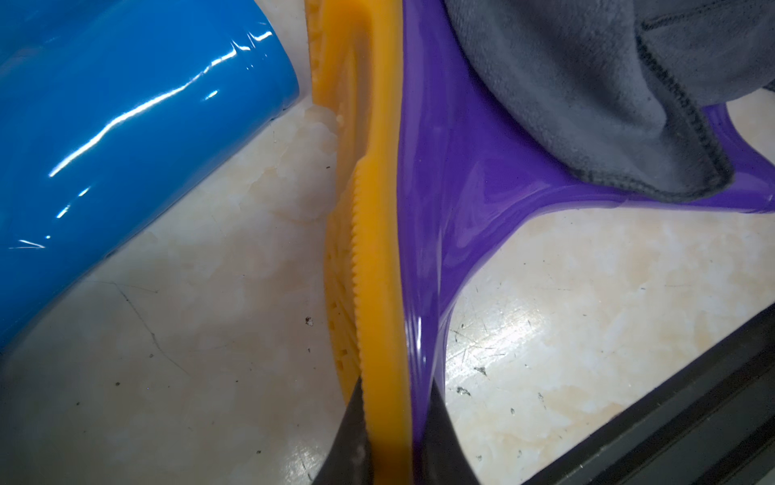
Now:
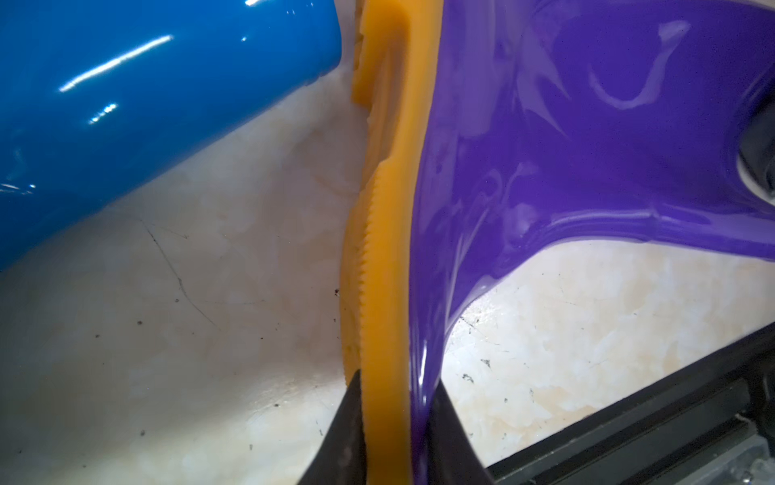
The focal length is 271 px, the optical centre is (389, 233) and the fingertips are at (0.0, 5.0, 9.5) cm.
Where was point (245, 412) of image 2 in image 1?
[227, 464]
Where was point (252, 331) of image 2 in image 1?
[227, 375]
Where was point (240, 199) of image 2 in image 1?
[203, 247]
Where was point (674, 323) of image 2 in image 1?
[694, 291]
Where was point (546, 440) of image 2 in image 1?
[571, 453]
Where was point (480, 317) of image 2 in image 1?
[465, 321]
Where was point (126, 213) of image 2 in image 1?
[101, 280]
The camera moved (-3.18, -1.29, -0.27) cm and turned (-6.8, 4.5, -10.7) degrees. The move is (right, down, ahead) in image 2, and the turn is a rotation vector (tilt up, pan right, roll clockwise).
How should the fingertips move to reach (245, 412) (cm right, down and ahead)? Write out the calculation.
Same point in image 1: (227, 464)
Lens distortion: small
Corrected for the turn = (227, 464) rotated by (6.8, -4.5, 10.7) degrees = (175, 390)
Disparity in x = 175 - 245 = -70 px
Pixels from centre = 175 - 389 = -214 px
Depth = (focal length * move right - pixels from centre * move ahead) / disparity = (271 * (-3.18) - (-214) * (-0.27)) / (-70) = (-861.78 - 57.78) / (-70) = -919.56 / (-70) = 13.1 cm
Right of the camera ~ -7.0 cm
Down from the camera ~ 8.1 cm
From the fingertips = (right, down, depth) - fingertips = (-7.0, 8.1, 13.1) - (0.0, 5.0, 9.5) = (-7.0, 3.1, 3.6) cm
Would closing now pinch that exact spot? no
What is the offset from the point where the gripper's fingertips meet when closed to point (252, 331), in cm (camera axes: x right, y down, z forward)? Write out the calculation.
Same point in image 1: (227, 375)
Lens distortion: small
Corrected for the turn = (227, 375) rotated by (6.8, -4.5, 10.7) degrees = (184, 309)
Disparity in x = 184 - 252 = -68 px
Pixels from centre = 184 - 389 = -205 px
Depth = (focal length * move right - pixels from centre * move ahead) / disparity = (271 * (-3.18) - (-205) * (-0.27)) / (-68) = (-861.78 - 55.35) / (-68) = -917.13 / (-68) = 13.5 cm
Right of the camera ~ -6.8 cm
Down from the camera ~ 4.6 cm
From the fingertips = (right, down, depth) - fingertips = (-6.8, 4.6, 13.5) - (0.0, 5.0, 9.5) = (-6.8, -0.4, 4.0) cm
Would closing now pinch that exact spot? no
